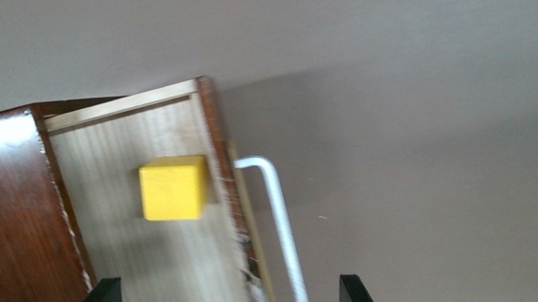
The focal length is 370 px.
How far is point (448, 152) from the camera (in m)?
0.47
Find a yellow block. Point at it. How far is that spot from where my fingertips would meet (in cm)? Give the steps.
Where the fingertips would meet: pixel (231, 283), depth ≈ 16.4 cm
Yellow block: pixel (173, 181), depth ≈ 31.3 cm
Forward = object depth - fingertip depth = 31.3 - 16.4 = 14.9 cm
Right of the fingertips ≈ -5.9 cm
Down from the fingertips ≈ -3.2 cm
Straight-line distance = √(forward² + right² + down²) = √(14.9² + (-5.9)² + (-3.2)²) = 16.3 cm
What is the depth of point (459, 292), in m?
0.50
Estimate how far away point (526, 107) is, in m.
0.45
